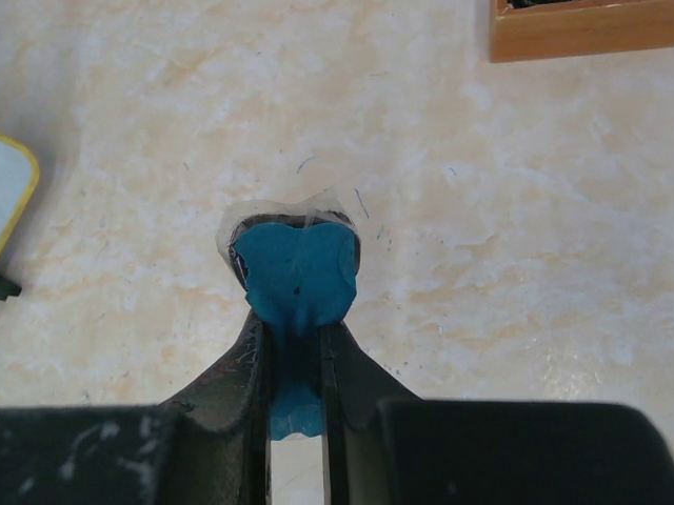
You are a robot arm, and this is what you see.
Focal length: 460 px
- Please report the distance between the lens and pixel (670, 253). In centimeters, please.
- It's 27.9 centimeters away.
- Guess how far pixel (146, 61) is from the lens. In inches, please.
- It's 15.8 inches away.
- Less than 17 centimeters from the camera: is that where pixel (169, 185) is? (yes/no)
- No
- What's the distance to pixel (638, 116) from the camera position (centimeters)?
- Estimated at 29.6 centimeters.
